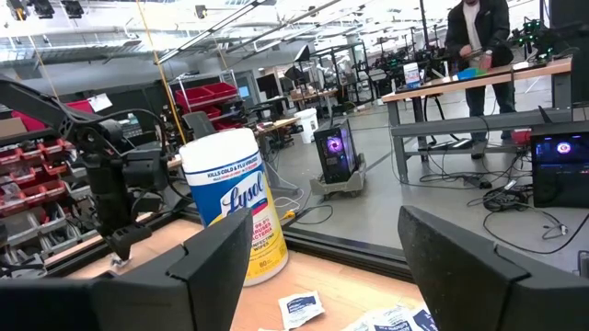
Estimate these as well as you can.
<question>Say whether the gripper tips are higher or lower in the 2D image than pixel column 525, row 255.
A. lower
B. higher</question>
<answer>B.</answer>
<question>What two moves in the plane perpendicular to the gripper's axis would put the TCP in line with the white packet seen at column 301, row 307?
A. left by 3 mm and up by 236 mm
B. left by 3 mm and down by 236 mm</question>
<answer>B.</answer>
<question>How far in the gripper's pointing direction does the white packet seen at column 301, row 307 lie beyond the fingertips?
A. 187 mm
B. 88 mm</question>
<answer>A.</answer>
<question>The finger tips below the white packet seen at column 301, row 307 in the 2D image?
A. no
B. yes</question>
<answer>A.</answer>
